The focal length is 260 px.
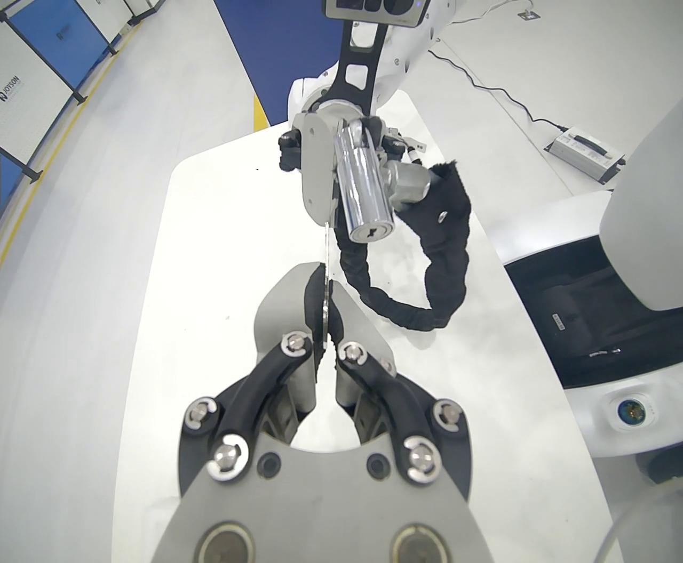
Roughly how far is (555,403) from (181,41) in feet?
15.264

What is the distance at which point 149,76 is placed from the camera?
2708 mm

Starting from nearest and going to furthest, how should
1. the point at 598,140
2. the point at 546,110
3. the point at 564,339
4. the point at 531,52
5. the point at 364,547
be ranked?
the point at 364,547 < the point at 564,339 < the point at 598,140 < the point at 546,110 < the point at 531,52

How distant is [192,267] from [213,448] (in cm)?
48.2

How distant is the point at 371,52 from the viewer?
0.636 feet

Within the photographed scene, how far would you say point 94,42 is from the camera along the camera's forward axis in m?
3.140

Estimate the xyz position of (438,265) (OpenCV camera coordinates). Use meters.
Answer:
(0.069, -0.013, 0.156)

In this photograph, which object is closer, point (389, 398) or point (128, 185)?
point (389, 398)

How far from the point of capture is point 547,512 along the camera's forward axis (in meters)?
0.225

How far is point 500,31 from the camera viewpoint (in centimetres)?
156.6

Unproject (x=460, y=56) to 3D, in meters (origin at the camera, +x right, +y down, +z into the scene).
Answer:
(0.870, -1.497, 1.553)

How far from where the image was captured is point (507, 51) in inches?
57.55

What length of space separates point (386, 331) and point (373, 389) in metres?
0.275

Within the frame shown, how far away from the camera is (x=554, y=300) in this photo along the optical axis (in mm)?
617

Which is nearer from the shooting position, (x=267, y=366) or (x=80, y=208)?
(x=267, y=366)

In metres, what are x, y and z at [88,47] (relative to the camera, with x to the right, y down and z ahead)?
(-3.295, -3.308, 3.062)

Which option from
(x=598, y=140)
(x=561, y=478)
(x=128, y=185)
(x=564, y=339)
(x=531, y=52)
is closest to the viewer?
(x=561, y=478)

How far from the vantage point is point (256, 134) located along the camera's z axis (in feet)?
2.009

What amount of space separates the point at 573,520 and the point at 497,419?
11.4cm

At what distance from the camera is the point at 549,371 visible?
277 millimetres

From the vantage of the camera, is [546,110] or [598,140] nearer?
[598,140]

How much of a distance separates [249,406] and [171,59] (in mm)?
4177

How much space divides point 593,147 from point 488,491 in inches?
56.66
